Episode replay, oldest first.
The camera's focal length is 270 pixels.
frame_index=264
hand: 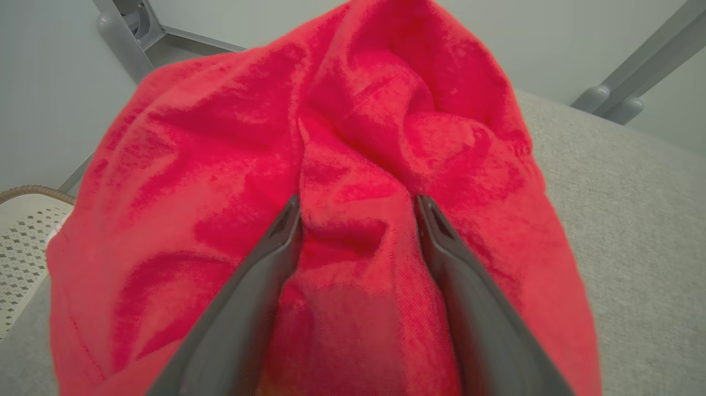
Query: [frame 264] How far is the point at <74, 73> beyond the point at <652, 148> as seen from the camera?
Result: Approximately 177 mm
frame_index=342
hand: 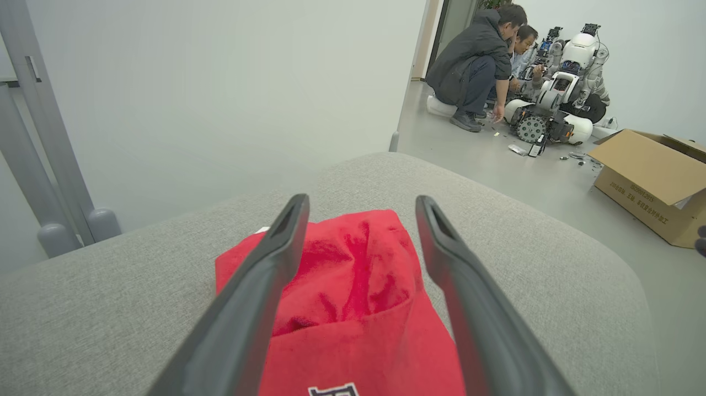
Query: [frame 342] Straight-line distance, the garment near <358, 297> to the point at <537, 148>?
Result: Approximately 3064 mm
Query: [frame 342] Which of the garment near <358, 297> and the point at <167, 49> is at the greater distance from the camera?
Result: The point at <167, 49>
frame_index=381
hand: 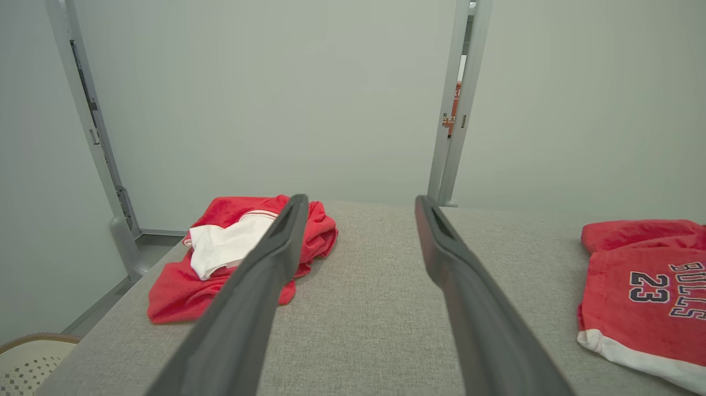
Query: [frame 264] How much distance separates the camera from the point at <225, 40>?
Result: Approximately 613 mm
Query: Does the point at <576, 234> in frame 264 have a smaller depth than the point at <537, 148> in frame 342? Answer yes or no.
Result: Yes
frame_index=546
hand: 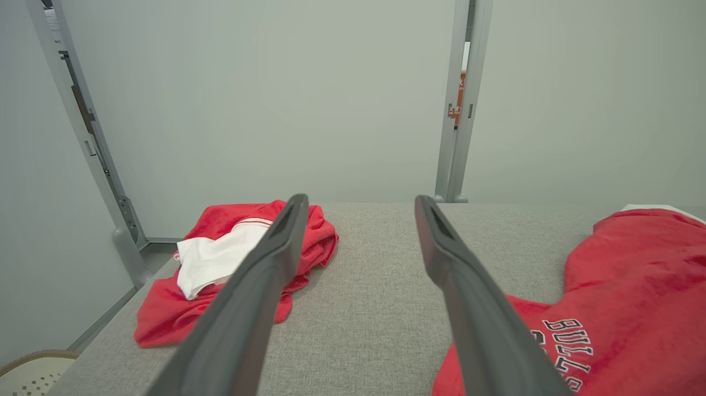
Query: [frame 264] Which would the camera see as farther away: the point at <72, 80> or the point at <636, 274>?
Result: The point at <72, 80>
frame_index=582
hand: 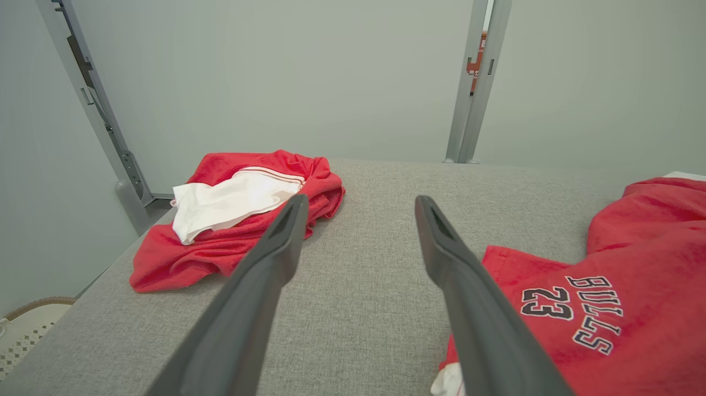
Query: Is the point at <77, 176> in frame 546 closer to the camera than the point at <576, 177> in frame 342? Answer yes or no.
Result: Yes
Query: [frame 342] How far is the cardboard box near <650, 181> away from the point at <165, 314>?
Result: Approximately 2251 mm
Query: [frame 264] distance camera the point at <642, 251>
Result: Approximately 152 mm
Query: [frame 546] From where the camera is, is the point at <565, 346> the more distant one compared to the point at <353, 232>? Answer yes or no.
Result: No
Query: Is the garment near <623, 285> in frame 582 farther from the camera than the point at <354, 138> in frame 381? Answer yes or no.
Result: No
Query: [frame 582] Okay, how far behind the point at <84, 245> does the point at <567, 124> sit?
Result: Approximately 119 mm
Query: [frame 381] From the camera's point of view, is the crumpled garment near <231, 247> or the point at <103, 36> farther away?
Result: The point at <103, 36>
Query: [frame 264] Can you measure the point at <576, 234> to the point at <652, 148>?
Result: Approximately 138 mm
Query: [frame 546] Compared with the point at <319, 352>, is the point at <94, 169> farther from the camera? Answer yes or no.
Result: Yes
